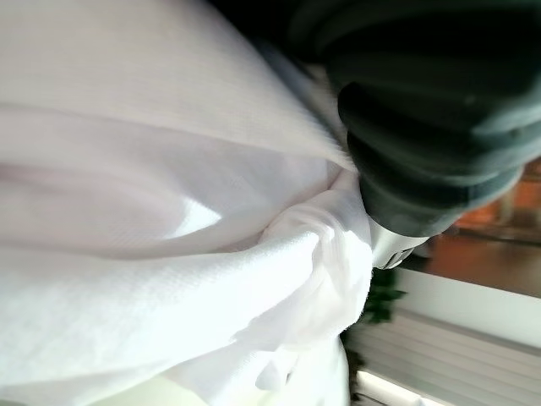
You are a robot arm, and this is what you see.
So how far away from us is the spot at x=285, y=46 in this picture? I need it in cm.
6.5 centimeters
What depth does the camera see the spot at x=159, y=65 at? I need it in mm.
70 millimeters
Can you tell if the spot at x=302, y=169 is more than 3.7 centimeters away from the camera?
yes
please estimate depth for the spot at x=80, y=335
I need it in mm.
70 millimeters
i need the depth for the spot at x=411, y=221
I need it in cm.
8.0 centimeters
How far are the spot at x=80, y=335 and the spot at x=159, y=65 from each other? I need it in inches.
2.9 inches
